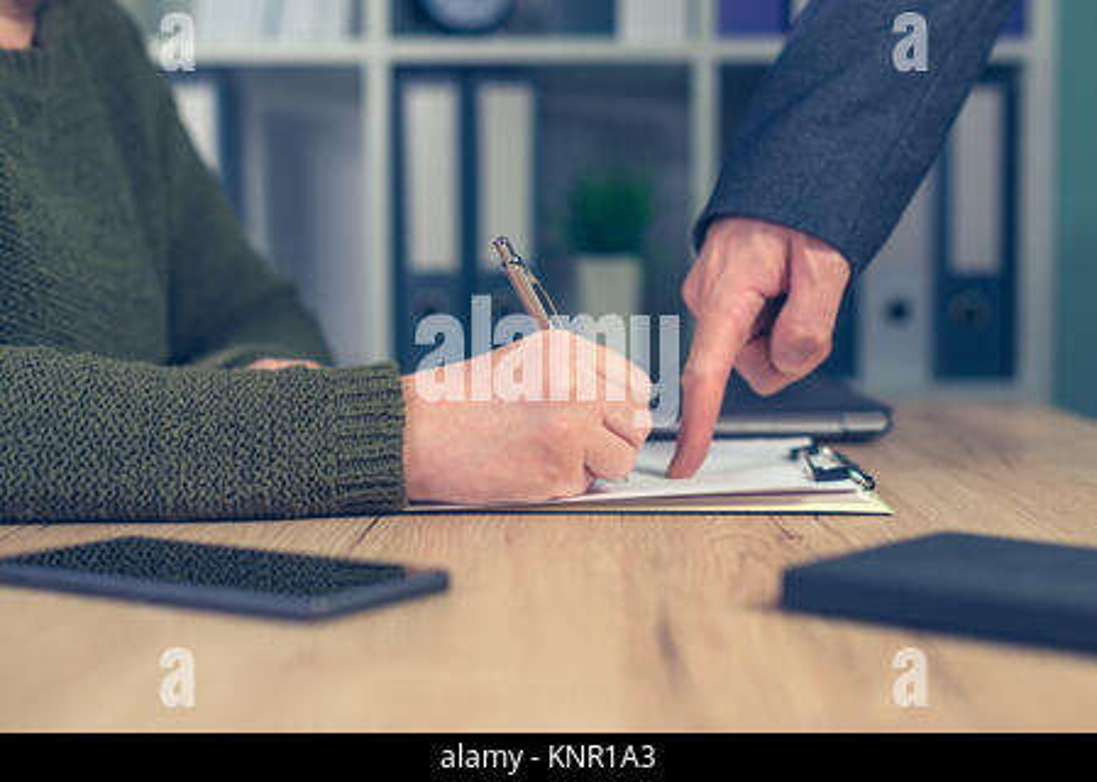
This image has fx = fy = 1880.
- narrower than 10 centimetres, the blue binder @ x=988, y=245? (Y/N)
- Y
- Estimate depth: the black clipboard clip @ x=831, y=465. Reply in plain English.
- Around 105.2 centimetres.
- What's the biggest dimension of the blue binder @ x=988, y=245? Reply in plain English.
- Looks like 33.0 centimetres.
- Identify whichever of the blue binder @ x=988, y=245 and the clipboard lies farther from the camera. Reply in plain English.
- My answer is the blue binder.
